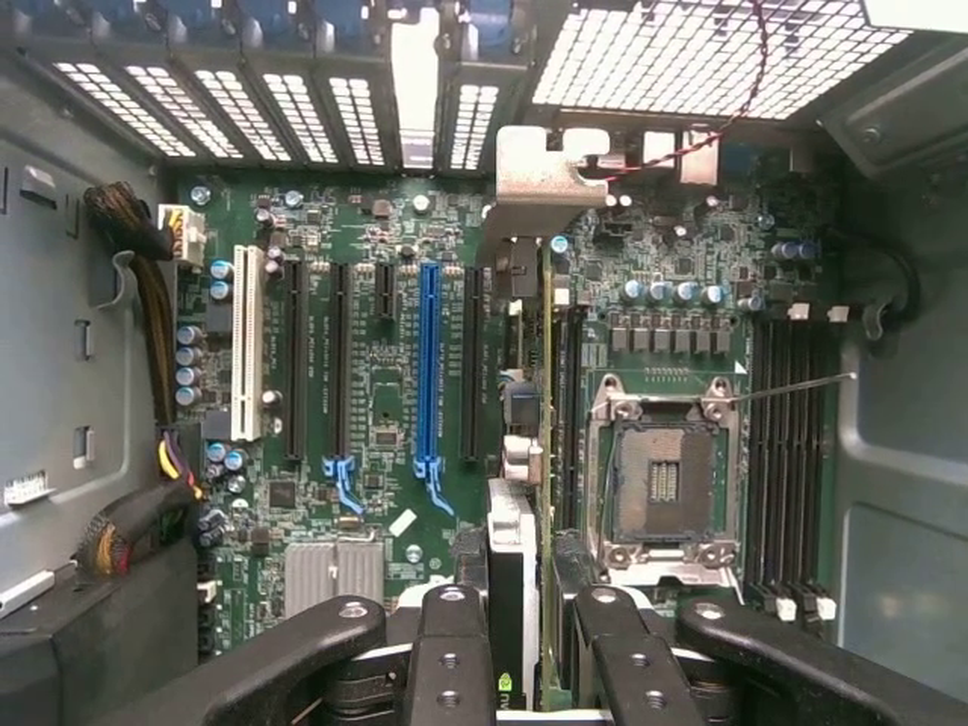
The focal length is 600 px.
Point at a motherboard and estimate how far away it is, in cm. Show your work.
Pixel: (360, 374)
Endpoints: (180, 414), (747, 414)
Apparent span = 747 - 180 = 567 px
Physical span ~ 27.1 cm
Distance from the camera = focal length * physical span / apparent span = 600 * 27.1 / 567 = 28.7 cm
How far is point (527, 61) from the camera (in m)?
0.176
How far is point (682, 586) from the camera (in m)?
0.286
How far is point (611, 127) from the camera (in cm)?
26.4
